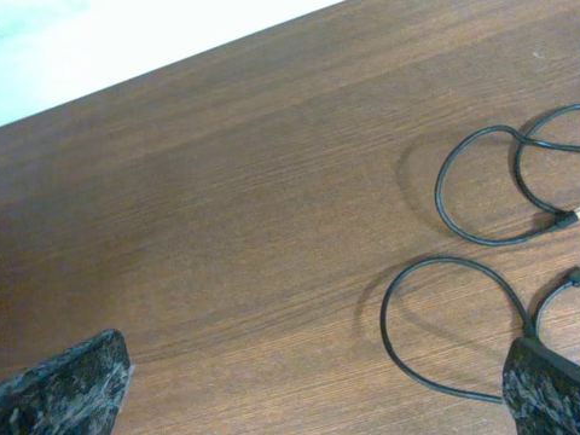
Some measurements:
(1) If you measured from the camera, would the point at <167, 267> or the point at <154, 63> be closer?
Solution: The point at <167, 267>
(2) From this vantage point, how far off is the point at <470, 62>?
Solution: Roughly 47.3 centimetres
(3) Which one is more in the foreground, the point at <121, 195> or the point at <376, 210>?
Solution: The point at <376, 210>
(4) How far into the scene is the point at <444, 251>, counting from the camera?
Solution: Roughly 39.9 centimetres
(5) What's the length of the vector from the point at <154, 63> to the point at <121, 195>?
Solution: Roughly 21.2 centimetres
